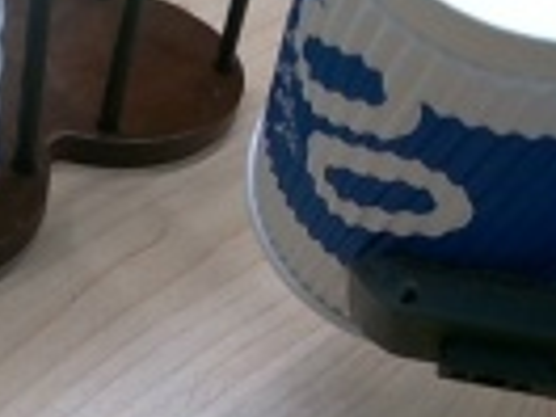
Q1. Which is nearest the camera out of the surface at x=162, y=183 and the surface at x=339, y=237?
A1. surface at x=339, y=237

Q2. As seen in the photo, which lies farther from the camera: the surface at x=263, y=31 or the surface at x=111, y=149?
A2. surface at x=263, y=31

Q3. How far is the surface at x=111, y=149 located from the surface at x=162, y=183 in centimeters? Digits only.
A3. 2.0

